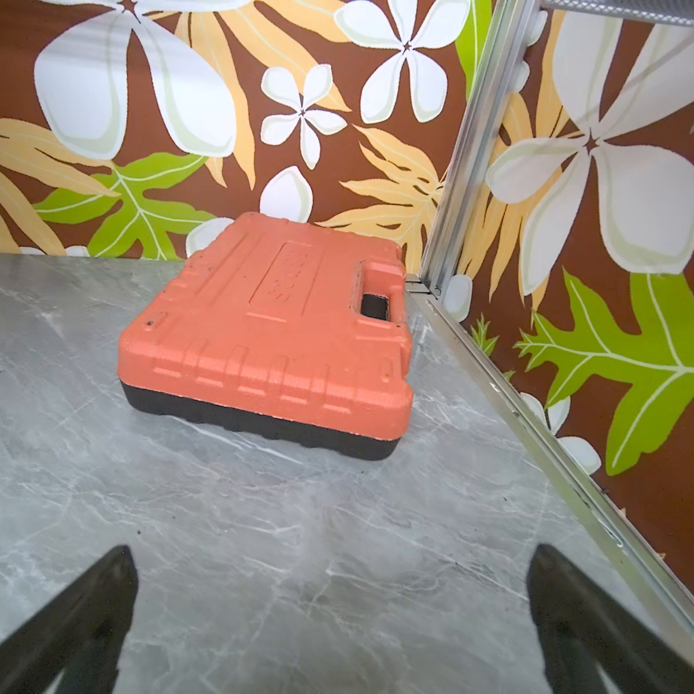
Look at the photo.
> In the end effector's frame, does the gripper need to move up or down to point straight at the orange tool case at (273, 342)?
Down.
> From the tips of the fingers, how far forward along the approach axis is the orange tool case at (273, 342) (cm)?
16.9 centimeters.
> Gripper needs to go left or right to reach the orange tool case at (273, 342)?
Left.
